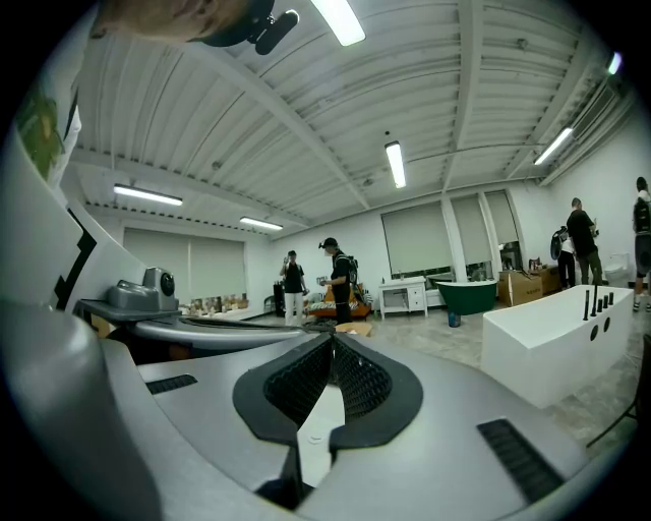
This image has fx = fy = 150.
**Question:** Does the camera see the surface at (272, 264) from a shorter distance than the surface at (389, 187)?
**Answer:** No

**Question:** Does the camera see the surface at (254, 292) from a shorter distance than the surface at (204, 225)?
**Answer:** No

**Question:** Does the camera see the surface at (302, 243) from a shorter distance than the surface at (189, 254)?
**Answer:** No

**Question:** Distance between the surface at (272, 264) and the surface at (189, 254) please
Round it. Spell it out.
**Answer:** Two hundred sixty-nine centimetres

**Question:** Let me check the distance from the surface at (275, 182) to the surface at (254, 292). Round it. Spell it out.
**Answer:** Three hundred fifty-nine centimetres

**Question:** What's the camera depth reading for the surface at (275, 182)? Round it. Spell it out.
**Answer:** Two hundred forty-nine centimetres

